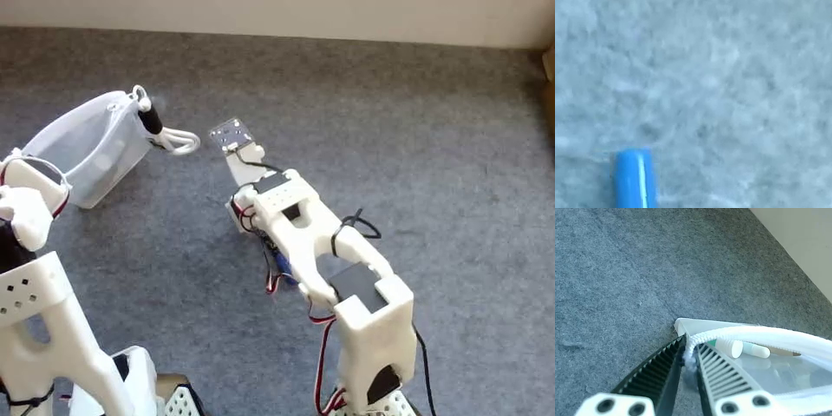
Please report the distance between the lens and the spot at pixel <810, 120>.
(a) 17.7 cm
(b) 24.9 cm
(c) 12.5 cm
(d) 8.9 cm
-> c
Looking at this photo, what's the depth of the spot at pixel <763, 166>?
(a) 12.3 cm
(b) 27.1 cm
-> a
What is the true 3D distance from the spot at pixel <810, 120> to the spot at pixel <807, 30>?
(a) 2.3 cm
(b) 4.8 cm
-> a
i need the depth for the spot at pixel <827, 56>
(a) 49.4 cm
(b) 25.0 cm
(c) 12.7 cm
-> c
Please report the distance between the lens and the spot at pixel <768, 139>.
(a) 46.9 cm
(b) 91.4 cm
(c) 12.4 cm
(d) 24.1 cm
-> c
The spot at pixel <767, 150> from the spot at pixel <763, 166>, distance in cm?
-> 0.4 cm
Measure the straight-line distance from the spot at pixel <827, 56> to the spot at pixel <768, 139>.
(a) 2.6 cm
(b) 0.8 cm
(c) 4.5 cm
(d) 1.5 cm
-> a
